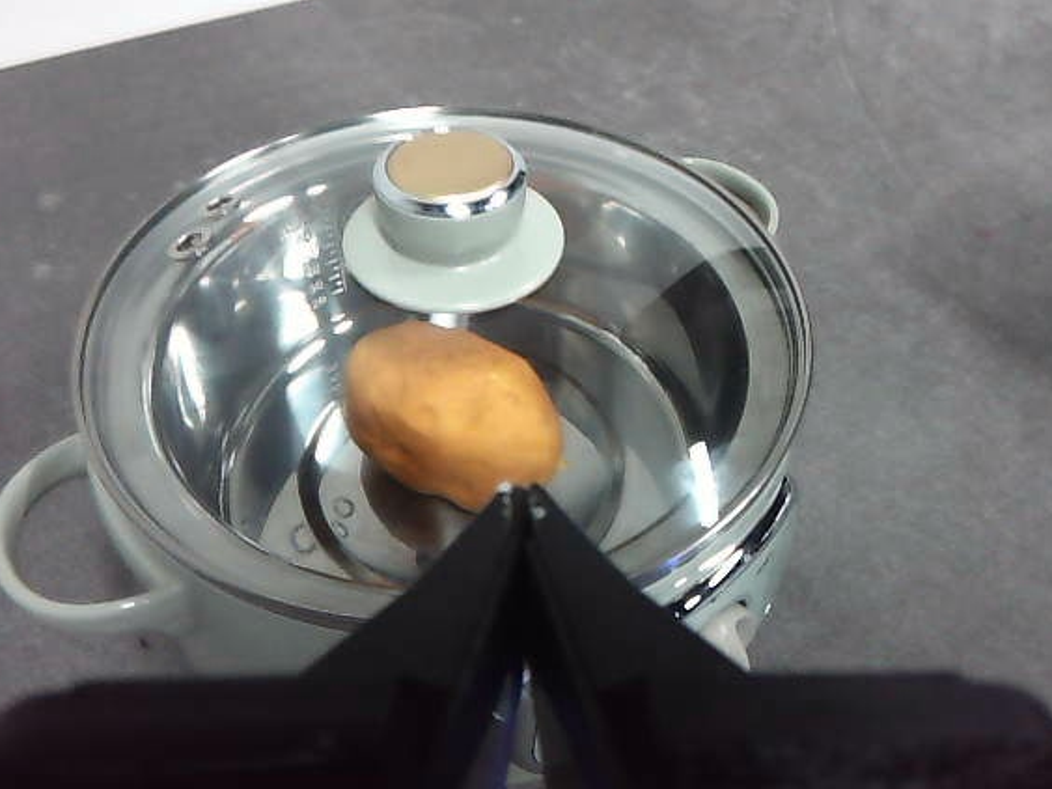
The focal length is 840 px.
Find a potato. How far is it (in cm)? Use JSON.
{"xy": [452, 411], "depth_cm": 29.6}
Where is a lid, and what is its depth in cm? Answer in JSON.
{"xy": [700, 336], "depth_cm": 33.6}
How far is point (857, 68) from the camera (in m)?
0.667
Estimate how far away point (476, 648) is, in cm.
8.7
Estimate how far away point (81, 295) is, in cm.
49.9
